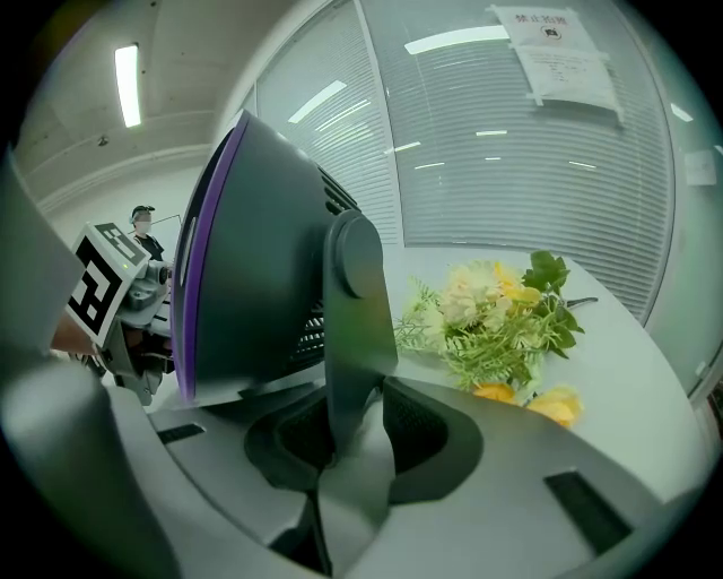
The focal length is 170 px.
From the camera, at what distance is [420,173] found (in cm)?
54.2

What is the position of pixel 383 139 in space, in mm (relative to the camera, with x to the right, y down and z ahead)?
(75, -624, 546)

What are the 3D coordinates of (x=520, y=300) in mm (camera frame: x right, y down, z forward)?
(115, 4, 101)

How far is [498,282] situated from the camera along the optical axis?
0.340ft

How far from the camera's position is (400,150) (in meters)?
0.540

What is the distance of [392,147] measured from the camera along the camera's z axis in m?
0.540

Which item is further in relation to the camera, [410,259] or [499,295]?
[410,259]

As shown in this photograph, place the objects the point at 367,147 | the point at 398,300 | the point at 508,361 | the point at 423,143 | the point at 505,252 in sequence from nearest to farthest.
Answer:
the point at 508,361 < the point at 398,300 < the point at 505,252 < the point at 423,143 < the point at 367,147

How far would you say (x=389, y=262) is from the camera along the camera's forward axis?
0.480 meters

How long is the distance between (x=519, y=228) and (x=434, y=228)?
30.1 cm

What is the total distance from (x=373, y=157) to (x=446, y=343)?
0.788m

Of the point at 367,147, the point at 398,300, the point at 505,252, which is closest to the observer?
the point at 398,300

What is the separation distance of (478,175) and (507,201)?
129mm

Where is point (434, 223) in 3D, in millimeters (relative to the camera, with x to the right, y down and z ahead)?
(264, -271, 596)

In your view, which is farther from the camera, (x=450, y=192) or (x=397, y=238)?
(x=397, y=238)

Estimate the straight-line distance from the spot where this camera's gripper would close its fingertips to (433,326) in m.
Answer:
0.063

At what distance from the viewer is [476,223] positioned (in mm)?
508

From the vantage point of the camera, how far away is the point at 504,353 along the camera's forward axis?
0.088 metres

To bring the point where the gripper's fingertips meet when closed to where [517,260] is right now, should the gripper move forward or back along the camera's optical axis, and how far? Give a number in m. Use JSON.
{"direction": "forward", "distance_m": 0.251}

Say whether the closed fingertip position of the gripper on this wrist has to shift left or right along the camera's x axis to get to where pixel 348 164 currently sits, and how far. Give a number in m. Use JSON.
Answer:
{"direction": "left", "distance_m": 0.069}

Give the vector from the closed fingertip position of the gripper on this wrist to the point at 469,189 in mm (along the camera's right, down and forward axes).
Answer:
(362, -411, 367)

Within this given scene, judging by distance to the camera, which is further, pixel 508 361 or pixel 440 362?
pixel 440 362

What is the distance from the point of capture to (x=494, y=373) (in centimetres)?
8.7

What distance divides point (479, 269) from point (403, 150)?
68.6cm

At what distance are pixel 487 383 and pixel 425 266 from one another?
34.8cm

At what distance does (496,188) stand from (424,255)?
341mm

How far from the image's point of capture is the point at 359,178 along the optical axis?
683mm
